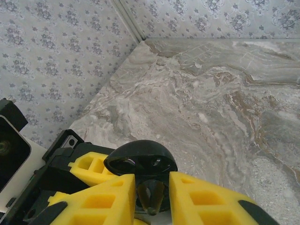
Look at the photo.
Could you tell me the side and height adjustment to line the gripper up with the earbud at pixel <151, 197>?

left 0.1 cm, then down 0.8 cm

